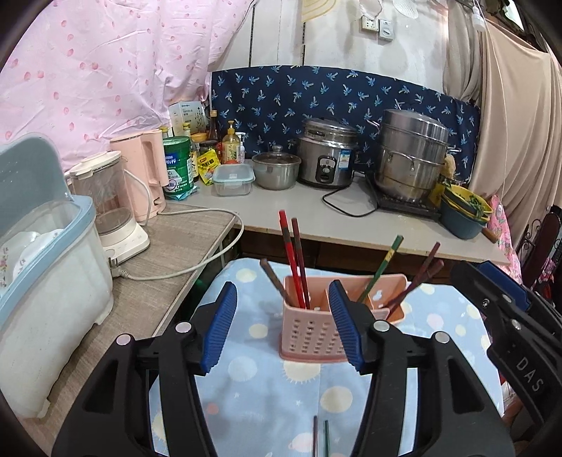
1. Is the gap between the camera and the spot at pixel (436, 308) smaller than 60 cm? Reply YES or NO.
YES
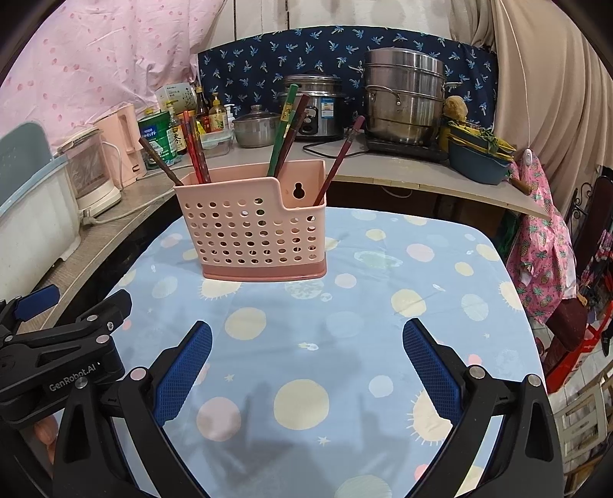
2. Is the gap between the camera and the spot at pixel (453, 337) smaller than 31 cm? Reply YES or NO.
YES
